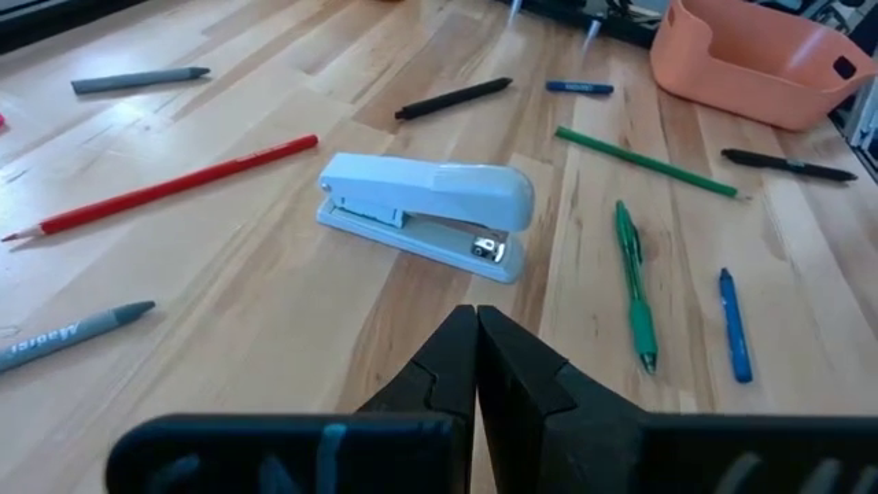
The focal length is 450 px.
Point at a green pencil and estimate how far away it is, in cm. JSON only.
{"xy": [652, 163], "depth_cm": 37.6}
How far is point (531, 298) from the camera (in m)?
0.255
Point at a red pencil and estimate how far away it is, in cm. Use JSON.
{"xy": [166, 185], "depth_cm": 25.3}
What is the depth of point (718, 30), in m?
0.534
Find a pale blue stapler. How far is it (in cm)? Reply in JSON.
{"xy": [427, 206], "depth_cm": 23.8}
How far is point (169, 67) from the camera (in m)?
0.340
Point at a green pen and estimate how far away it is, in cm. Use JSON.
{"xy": [634, 280], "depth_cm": 27.5}
